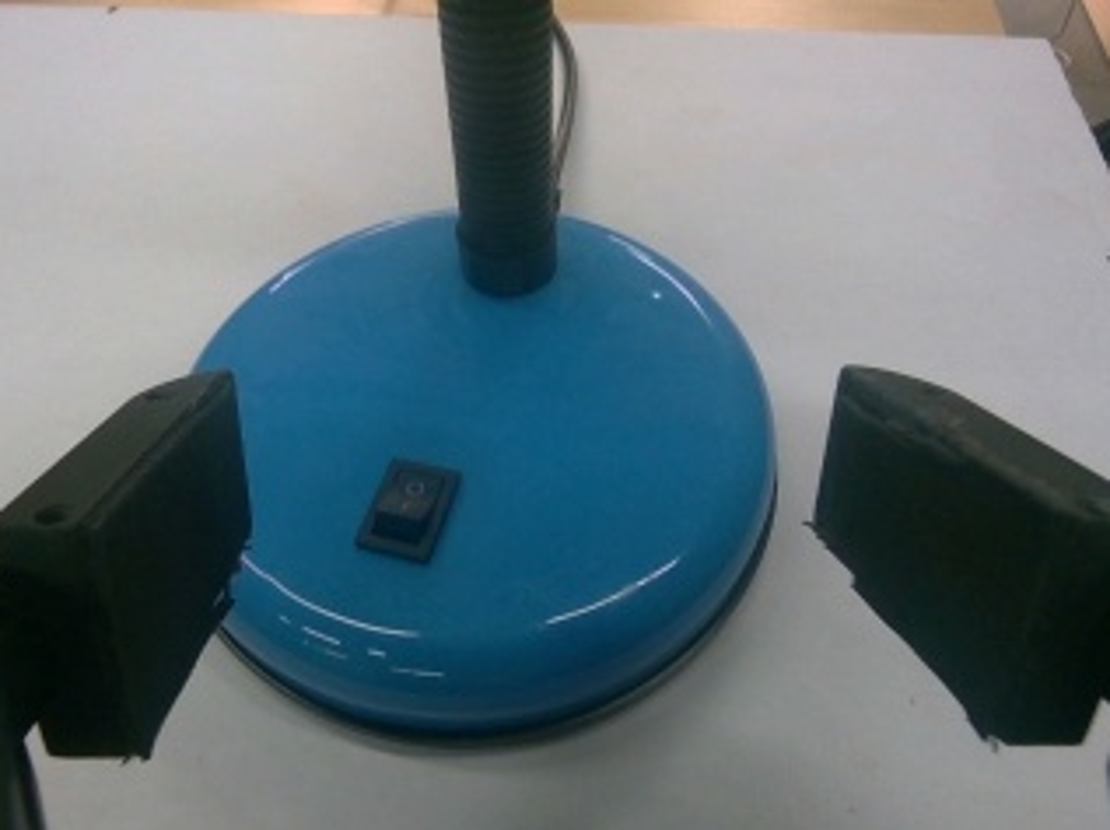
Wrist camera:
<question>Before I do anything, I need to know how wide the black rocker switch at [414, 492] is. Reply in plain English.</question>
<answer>For the black rocker switch at [414, 492], the width is 1.4 centimeters.</answer>
